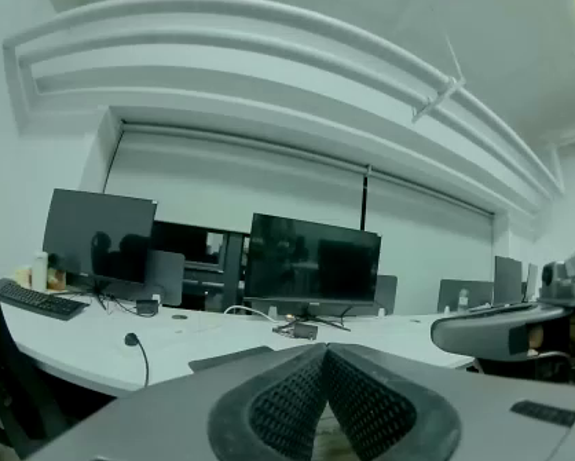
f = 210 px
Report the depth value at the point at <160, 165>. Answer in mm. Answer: 1207 millimetres.
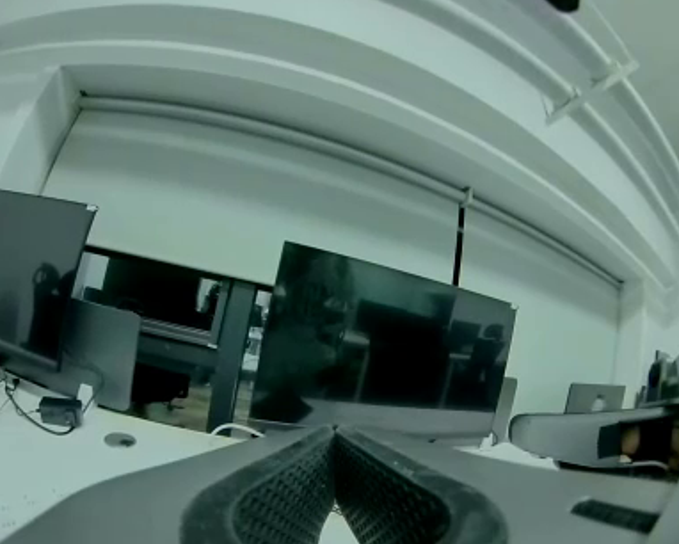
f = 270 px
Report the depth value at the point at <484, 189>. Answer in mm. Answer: 1123 millimetres.
